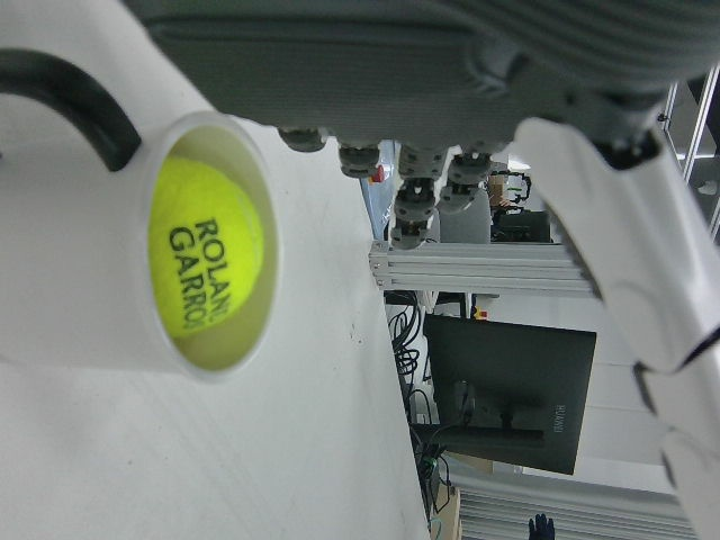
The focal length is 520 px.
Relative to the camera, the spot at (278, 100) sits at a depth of 9.8 cm.
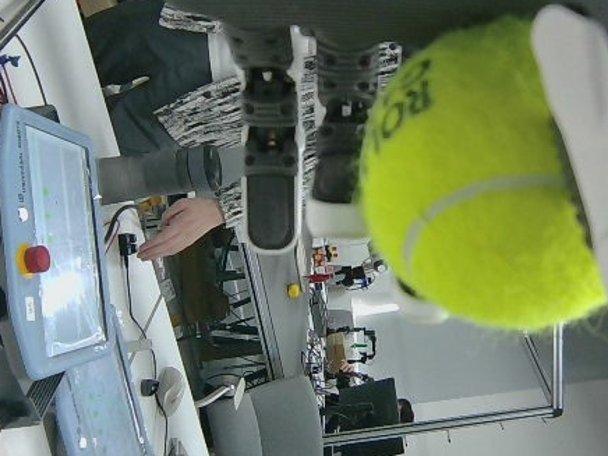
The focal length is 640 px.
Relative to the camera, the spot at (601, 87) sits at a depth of 6.9 cm.
